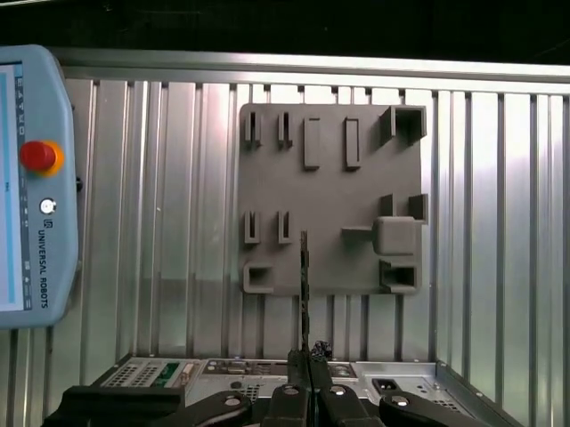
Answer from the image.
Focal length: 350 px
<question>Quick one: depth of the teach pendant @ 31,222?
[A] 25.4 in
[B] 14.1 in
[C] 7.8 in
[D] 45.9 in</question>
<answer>B</answer>
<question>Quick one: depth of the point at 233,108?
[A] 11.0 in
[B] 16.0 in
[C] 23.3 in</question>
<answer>B</answer>
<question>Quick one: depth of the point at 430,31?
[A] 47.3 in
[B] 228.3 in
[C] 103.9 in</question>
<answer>A</answer>
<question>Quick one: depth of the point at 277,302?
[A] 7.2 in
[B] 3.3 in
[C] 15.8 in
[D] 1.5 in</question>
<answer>C</answer>
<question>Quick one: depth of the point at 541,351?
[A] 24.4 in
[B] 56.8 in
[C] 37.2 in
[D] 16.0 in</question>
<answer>D</answer>
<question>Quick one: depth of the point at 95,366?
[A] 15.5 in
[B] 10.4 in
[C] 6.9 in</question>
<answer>A</answer>
